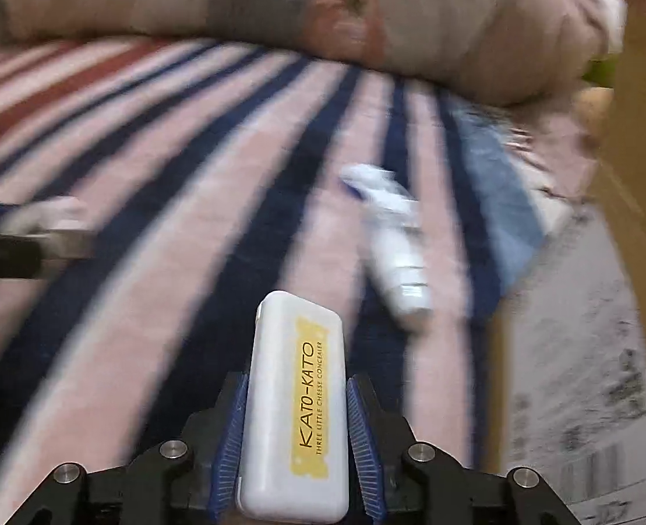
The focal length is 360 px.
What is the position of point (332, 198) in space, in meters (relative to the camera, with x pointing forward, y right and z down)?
(0.219, 0.006, -0.039)

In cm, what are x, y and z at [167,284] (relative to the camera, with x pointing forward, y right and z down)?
(14.7, -6.8, 0.9)

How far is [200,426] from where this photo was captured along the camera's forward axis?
0.083 metres

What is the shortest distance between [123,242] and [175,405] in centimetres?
9.0

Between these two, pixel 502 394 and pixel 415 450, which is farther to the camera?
pixel 502 394

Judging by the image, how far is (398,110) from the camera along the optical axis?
1.244 feet

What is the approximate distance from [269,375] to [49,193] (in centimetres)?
17.9

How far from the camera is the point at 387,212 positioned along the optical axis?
20.5 cm

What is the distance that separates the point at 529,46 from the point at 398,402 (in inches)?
21.25

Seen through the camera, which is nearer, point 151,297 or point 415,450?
point 415,450

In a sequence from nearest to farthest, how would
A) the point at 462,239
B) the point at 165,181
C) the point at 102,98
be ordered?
the point at 165,181 < the point at 462,239 < the point at 102,98

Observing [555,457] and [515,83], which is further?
[515,83]

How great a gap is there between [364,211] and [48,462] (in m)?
0.206

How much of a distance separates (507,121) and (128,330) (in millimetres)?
581

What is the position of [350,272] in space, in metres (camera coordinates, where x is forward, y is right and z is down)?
(0.178, 0.014, 0.005)

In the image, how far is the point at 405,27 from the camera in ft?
1.365

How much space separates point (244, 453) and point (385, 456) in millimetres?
39

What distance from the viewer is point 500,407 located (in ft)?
0.432

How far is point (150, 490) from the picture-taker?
0.185 ft

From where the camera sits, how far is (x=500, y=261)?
0.218 m

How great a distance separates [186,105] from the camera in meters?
0.281

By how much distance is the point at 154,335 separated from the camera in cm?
12.8

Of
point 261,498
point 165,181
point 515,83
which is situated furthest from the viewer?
point 515,83
